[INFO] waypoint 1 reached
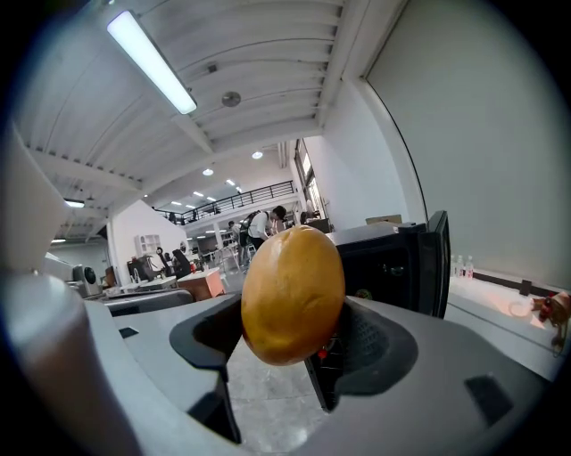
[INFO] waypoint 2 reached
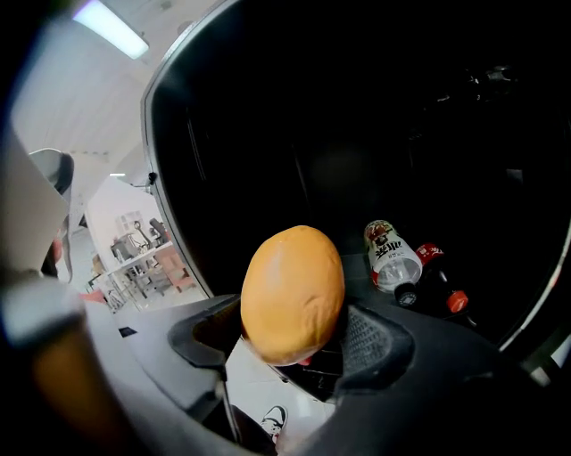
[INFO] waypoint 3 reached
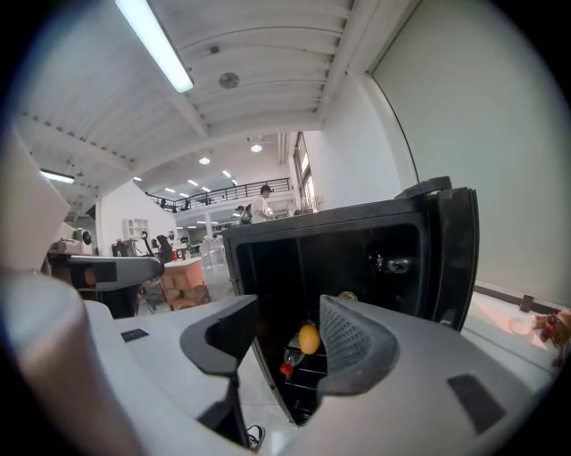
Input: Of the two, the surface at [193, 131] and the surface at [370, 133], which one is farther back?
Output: the surface at [193, 131]
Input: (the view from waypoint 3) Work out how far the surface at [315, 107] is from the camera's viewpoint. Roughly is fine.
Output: roughly 1.9 m
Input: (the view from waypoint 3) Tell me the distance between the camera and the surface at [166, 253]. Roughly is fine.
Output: roughly 2.1 m
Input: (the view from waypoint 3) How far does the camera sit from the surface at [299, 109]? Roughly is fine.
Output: roughly 1.9 m
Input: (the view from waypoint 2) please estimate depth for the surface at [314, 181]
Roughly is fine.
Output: roughly 0.3 m
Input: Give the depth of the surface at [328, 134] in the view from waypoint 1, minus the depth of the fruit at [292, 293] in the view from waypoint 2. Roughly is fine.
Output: 2.0 m
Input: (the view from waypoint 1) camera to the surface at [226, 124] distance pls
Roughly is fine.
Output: roughly 1.8 m
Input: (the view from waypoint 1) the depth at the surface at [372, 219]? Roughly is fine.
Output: roughly 1.6 m
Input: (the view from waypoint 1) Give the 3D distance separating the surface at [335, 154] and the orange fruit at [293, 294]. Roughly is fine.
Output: roughly 2.6 m
